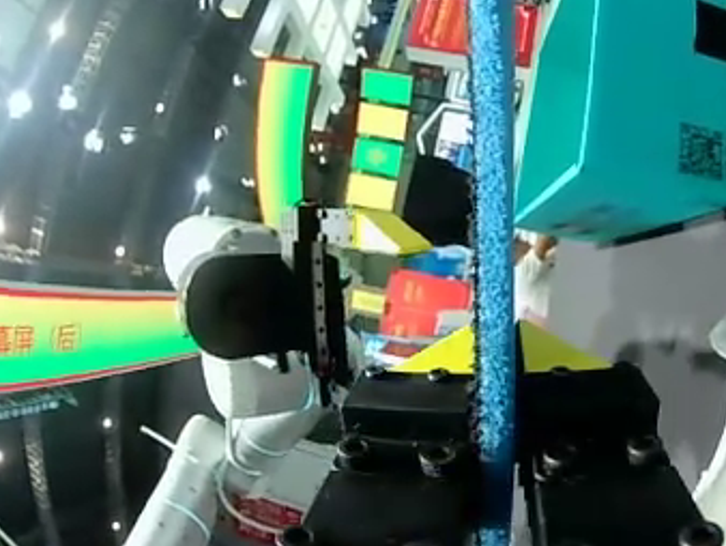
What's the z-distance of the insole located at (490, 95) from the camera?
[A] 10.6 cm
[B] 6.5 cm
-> B
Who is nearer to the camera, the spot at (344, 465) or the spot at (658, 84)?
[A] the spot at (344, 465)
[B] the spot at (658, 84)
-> A
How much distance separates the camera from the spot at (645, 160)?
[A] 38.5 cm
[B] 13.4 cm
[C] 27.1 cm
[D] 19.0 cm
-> C
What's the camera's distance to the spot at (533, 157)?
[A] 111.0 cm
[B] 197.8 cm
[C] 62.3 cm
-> C
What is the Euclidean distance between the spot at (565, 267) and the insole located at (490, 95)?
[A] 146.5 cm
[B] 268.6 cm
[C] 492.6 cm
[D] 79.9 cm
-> D
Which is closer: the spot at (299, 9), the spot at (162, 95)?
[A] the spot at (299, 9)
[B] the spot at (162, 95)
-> B
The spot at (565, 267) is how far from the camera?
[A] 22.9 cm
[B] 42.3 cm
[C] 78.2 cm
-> C
